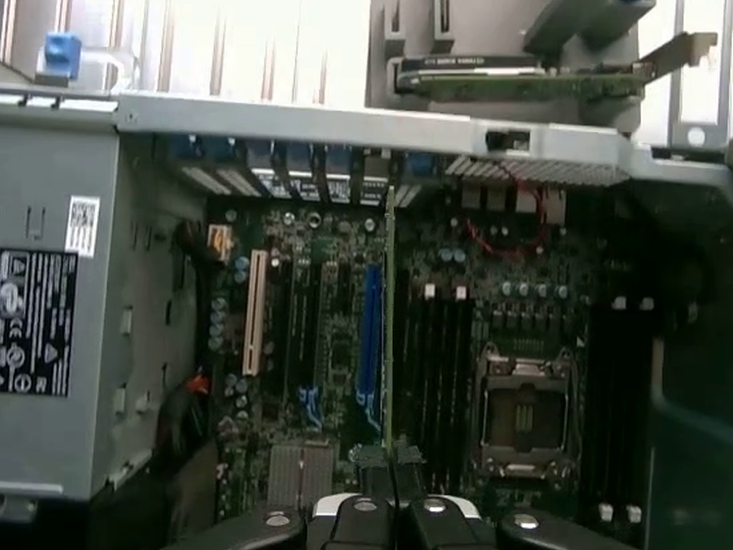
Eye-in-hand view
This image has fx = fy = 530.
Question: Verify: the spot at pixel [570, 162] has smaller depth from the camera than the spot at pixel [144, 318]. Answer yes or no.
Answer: yes

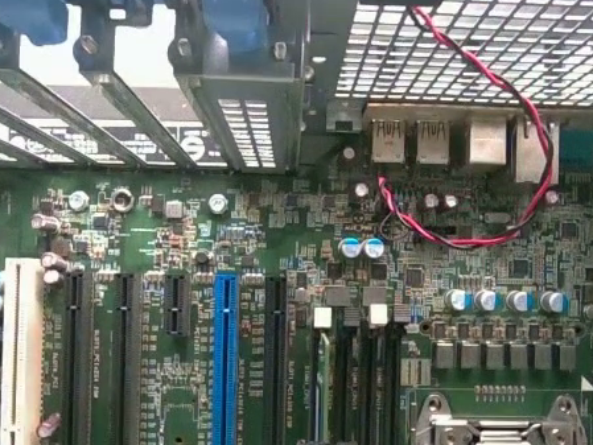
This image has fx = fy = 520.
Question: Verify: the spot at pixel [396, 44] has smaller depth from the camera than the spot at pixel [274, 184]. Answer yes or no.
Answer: yes

